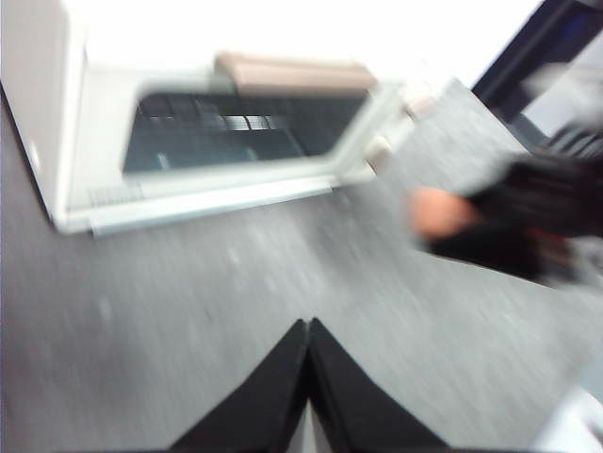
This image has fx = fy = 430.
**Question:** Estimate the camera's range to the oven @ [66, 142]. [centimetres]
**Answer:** It's 26.3 cm away.

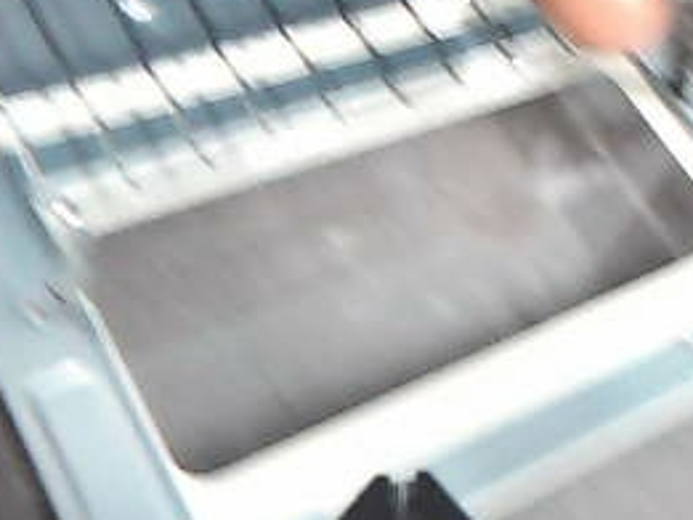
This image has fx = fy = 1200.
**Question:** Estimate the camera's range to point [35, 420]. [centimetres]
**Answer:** It's 36.0 cm away.

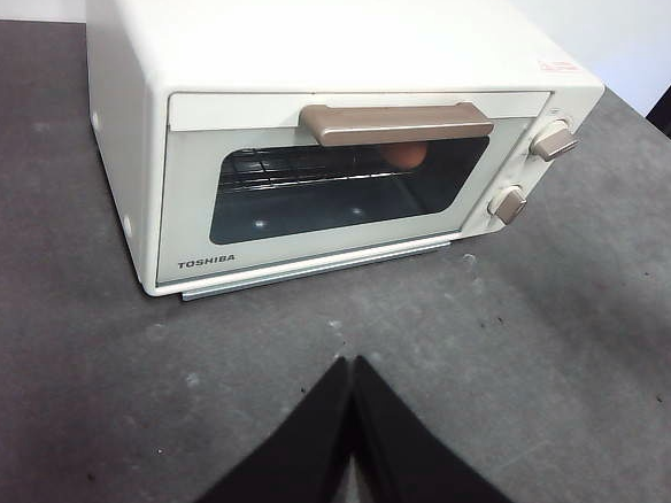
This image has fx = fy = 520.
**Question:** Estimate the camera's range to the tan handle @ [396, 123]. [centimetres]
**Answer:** It's 31.4 cm away.

